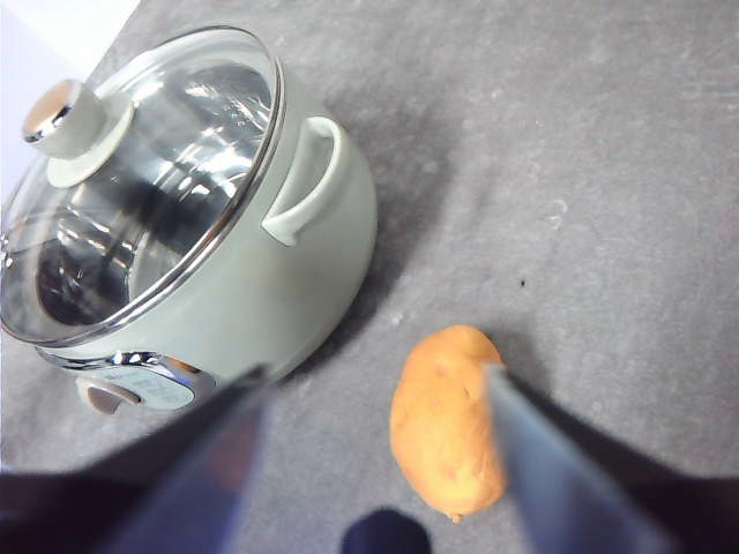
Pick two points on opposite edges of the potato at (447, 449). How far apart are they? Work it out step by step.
True span ≈ 9.1 cm
Endpoints: (443, 331), (450, 516)
Apparent span = √((450 − 443)² + (516 − 331)²) = 185 px
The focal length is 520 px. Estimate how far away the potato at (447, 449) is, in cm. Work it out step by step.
Depth = focal length × true span ÷ apparent span = 520 × 9.1 ÷ 185 = 25.6 cm
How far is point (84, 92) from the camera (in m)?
0.299
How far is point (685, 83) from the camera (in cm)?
33.5
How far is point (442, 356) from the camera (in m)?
0.266
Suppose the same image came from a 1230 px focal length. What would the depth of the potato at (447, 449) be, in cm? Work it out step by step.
Depth = focal length × true span ÷ apparent span = 1230 × 9.1 ÷ 185 = 60.5 cm
